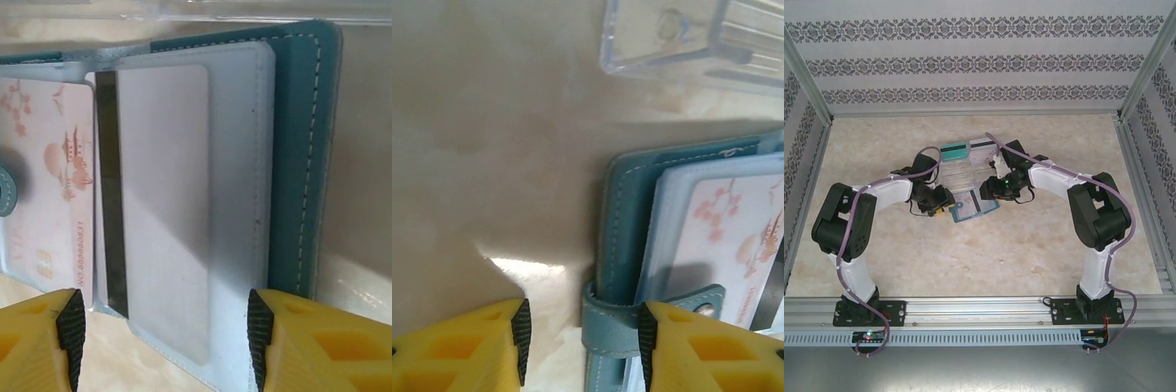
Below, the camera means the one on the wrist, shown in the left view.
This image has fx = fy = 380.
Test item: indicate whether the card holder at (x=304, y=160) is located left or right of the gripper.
right
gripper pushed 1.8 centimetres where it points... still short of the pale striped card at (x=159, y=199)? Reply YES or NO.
YES
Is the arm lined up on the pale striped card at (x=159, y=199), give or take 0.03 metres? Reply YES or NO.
YES
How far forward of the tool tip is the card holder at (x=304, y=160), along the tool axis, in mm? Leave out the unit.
12
